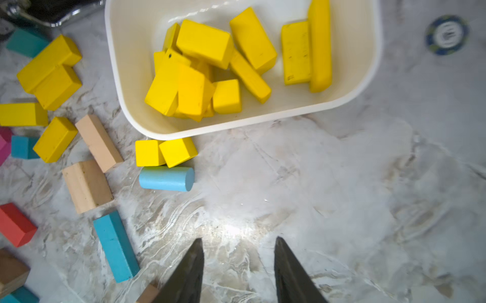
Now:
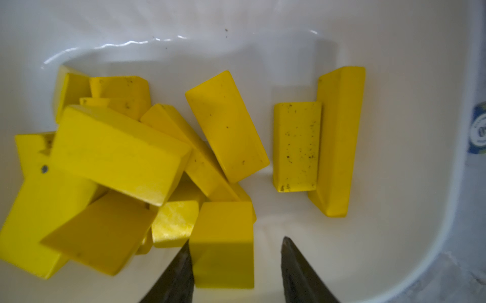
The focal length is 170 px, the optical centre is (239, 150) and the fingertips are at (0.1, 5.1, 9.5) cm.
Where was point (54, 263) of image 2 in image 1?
[171, 101]
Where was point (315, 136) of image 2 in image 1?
[306, 42]
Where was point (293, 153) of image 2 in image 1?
[293, 54]
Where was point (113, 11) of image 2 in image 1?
out of view
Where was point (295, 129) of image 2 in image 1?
[293, 39]
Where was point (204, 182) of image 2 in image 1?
[240, 68]
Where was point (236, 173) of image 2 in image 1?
[257, 62]
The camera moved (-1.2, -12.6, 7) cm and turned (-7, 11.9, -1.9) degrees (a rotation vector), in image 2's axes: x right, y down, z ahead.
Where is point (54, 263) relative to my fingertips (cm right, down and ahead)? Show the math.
In image 1: (171, 101)
Lens distortion: small
Without the rotation = (171, 101) rotated by (7, -11.9, 1.9) degrees = (123, 67)
Parallax in y = 67 - 263 = -196 px
Pixels from centre = 67 - 150 = -83 px
Depth = (focal length · move down - pixels from centre · move ahead) / parallax = (170 · (-12.6) - (-83) · 7) / (-196) = (-2142 - (-581)) / (-196) = -1561 / (-196) = 8.0 cm
Right of the camera ≈ -8.7 cm
Down from the camera ≈ 4.9 cm
From the fingertips = (right, down, depth) - fingertips = (-8.7, 4.9, 8.0) - (0.1, 5.1, 9.5) = (-8.8, -0.2, -1.5) cm
If I closed now, would that point be between the fingertips? no
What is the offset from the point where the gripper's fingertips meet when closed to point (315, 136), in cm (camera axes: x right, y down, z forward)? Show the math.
In image 1: (306, 42)
Lens distortion: small, but non-square pixels can throw off triangulation
Depth ≈ 11.8 cm
Right of the camera = (x - centre x) · depth / focal length = (315 - 239) · 11.8 / 170 = 5.3 cm
Down from the camera = (y - centre y) · depth / focal length = (136 - 150) · 11.8 / 170 = -1.0 cm
From the fingertips = (right, down, depth) - fingertips = (5.3, -1.0, 11.8) - (0.1, 5.1, 9.5) = (5.2, -6.1, 2.3) cm
If I closed now, would that point be between the fingertips? no
